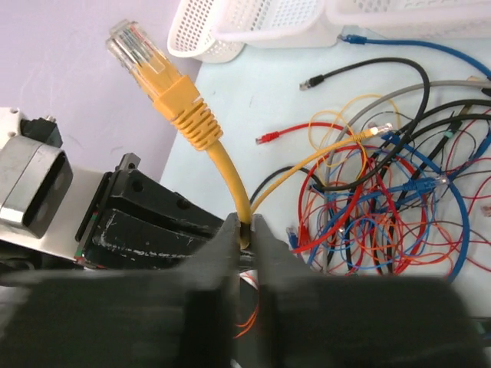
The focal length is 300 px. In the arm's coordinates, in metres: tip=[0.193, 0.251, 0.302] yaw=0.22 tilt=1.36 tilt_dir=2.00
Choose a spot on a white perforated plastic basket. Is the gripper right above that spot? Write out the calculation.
White perforated plastic basket: at (393, 18)
Where the gripper would land: (246, 219)
Offset right in the picture ≈ 0.053 m
Offset up in the picture ≈ 0.241 m
Picture right, in the arm's axes = (cos(yaw), sin(yaw)) = (cos(0.22), sin(0.22)) = (0.976, 0.218)
Picture up, in the arm's axes = (-sin(yaw), cos(yaw)) = (-0.218, 0.976)
Move = offset right × picture right + offset up × picture up = 0.053 × (0.976, 0.218) + 0.241 × (-0.218, 0.976) = (-0.001, 0.247) m
New position = tip + move = (0.193, 0.251) + (-0.001, 0.247) = (0.192, 0.498) m
Distance to move = √((-0.001)² + 0.247²) = 0.247 m
Lined up (within 0.02 m)? 0.247 ≥ 0.02, so no
